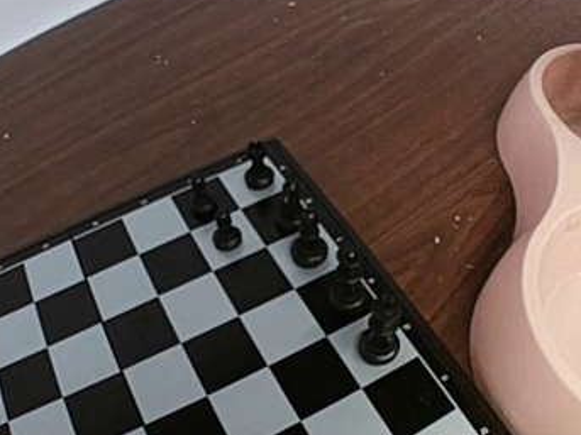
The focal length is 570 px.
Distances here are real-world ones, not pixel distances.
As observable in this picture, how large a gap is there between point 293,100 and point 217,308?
0.190 meters

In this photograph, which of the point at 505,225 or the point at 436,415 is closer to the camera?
the point at 436,415

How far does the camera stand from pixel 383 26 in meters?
0.475

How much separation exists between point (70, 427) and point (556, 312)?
0.249 metres

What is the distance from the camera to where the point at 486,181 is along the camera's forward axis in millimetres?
352

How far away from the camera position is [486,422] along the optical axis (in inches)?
9.28

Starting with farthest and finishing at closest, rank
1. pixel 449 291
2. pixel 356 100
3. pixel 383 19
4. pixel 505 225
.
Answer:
pixel 383 19
pixel 356 100
pixel 505 225
pixel 449 291

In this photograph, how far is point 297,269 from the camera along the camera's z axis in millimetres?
295

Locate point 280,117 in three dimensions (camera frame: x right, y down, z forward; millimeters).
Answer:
(-7, -71, 401)

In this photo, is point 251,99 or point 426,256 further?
point 251,99

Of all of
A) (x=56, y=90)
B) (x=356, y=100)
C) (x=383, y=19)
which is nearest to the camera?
(x=356, y=100)

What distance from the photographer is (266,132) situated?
391mm

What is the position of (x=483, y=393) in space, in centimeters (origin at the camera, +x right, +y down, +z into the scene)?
(9.5, 8.5, 26.0)

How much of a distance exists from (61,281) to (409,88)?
0.918 feet

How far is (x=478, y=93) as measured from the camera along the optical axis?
411mm

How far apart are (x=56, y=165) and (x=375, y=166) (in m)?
0.223

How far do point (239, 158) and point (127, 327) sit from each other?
129 millimetres

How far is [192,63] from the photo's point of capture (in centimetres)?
45.5

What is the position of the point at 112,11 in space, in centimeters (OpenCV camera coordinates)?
(-17.7, -21.0, 53.2)

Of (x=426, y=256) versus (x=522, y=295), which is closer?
(x=522, y=295)

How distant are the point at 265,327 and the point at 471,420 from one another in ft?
0.354

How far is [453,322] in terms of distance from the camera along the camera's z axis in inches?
11.39

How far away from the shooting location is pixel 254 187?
1.093 ft
